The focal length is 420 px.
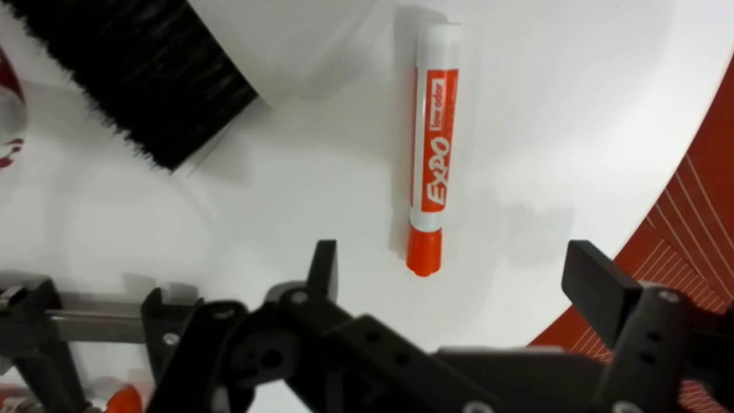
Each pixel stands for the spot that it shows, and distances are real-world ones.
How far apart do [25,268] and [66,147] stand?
0.077 meters

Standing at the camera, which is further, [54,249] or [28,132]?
[54,249]

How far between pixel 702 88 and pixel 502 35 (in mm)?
101

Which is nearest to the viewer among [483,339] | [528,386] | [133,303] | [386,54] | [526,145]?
[528,386]

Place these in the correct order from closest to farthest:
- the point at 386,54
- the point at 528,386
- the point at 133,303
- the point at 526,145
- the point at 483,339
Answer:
the point at 528,386 → the point at 386,54 → the point at 526,145 → the point at 133,303 → the point at 483,339

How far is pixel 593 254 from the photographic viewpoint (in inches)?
5.57

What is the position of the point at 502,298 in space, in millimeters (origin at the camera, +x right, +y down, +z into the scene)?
(76, 53, 245)

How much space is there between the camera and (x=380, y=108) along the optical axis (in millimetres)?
191

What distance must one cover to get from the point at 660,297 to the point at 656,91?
0.126 m

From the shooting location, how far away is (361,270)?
0.753 ft

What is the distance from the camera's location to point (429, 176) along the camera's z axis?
0.193 m

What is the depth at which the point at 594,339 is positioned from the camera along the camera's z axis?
62.3 cm

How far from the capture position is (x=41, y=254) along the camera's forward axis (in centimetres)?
21.5

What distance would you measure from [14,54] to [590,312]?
24.2 centimetres

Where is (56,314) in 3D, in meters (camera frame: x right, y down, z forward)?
(-0.163, 0.055, 0.219)

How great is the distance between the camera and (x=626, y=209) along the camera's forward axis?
0.732ft

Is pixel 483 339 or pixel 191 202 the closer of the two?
pixel 191 202

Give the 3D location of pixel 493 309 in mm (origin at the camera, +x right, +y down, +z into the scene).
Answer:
(72, 60, 248)

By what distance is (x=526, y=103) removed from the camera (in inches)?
7.64

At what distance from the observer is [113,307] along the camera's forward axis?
232 mm

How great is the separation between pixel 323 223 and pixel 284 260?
31 mm

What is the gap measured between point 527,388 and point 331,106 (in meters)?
0.141

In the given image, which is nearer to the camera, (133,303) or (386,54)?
(386,54)
